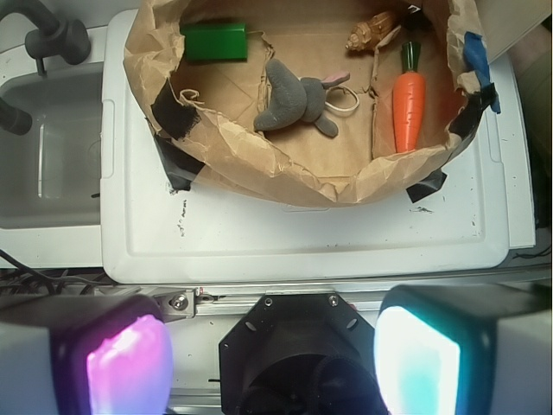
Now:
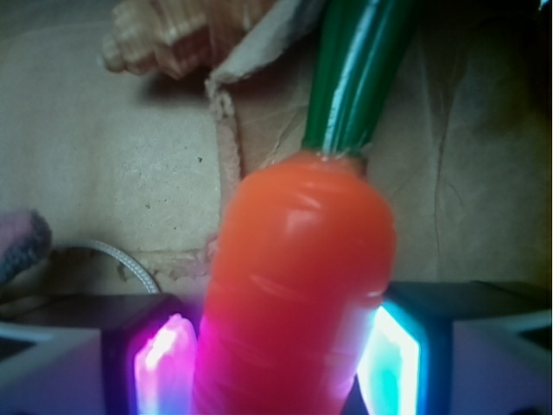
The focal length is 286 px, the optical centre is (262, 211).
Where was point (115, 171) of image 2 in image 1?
[340, 71]
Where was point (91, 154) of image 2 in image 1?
[333, 67]
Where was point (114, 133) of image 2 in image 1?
[339, 62]
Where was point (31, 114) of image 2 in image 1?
[316, 57]
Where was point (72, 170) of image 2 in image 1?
[329, 70]
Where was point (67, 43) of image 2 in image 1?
[323, 40]
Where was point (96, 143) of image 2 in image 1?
[334, 64]
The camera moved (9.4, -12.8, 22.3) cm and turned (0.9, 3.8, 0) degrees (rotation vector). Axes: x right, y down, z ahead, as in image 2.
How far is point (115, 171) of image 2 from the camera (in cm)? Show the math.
Same point in image 1: (340, 71)
Lens distortion: small
Corrected for the turn = (340, 71) rotated by (-0.9, -3.8, 0) degrees = (319, 79)
Parallax in x = 319 − 115 = 204 px
Pixels from centre = 319 − 262 = 57 px
Depth = (focal length × move right − pixels from centre × move ahead) ÷ parallax = (286 × 9.4 − 57 × 22.3) ÷ 204 = (2688.4 − 1271.1) ÷ 204 = 1417.3 ÷ 204 = 6.9 cm
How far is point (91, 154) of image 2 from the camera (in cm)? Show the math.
Same point in image 1: (333, 67)
Lens distortion: too large to triangulate
Estimated depth ≈ 6.7 cm
